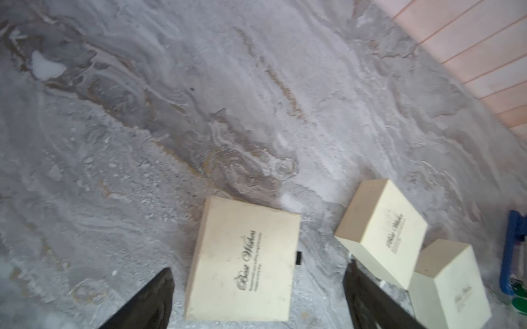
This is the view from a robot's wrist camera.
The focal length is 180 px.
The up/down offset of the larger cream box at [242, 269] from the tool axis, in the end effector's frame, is 35 millimetres down.
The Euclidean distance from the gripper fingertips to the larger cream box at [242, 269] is 46 millimetres.
